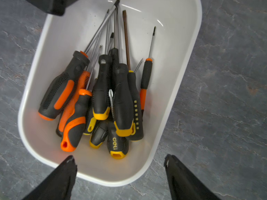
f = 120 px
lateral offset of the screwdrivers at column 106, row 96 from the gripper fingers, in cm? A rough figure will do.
Left 2 centimeters.

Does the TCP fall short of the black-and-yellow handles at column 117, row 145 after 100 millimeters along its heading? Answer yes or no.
No.

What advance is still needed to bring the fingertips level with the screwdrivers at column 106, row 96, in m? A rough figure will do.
0.08 meters.

